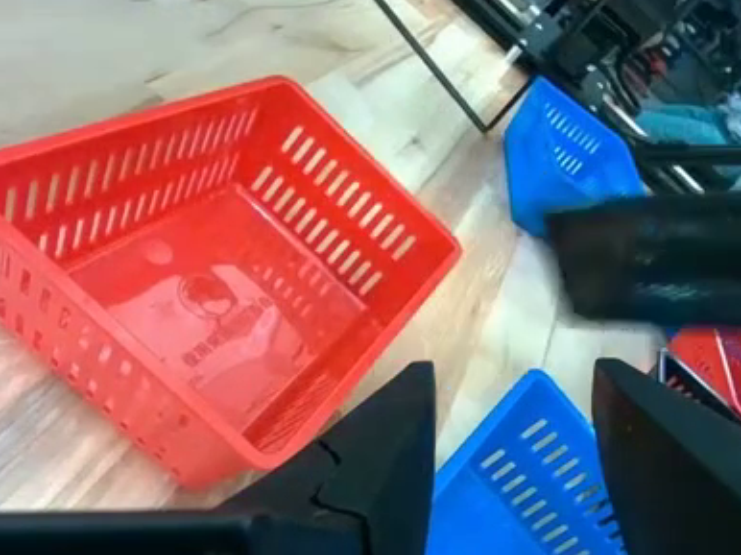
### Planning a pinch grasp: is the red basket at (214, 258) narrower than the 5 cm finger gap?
No.

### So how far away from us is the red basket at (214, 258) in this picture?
Approximately 26.8 cm.

